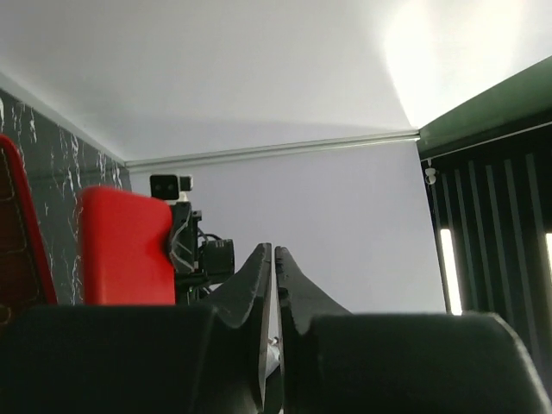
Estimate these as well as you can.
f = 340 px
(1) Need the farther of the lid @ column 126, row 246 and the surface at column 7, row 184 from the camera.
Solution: The lid @ column 126, row 246 is more distant.
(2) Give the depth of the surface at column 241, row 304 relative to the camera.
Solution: It's about 80 millimeters away.
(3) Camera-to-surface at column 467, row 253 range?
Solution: Close to 2617 millimeters.
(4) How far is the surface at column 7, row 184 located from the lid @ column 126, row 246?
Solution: Straight line: 106 millimeters.
